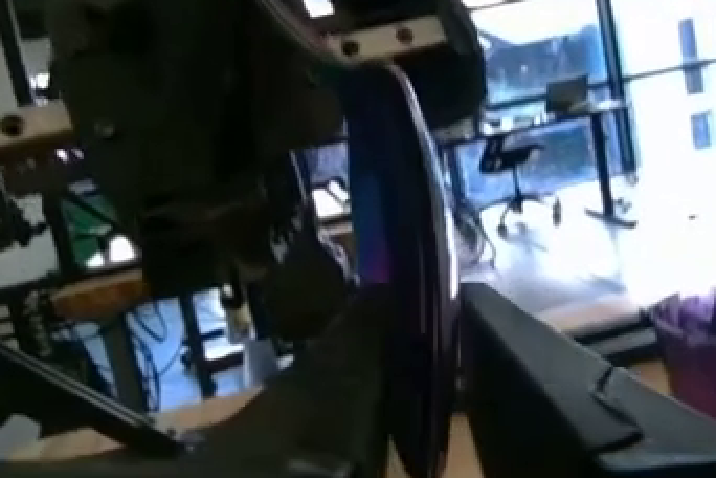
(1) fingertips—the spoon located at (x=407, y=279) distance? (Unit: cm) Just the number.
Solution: 2.1
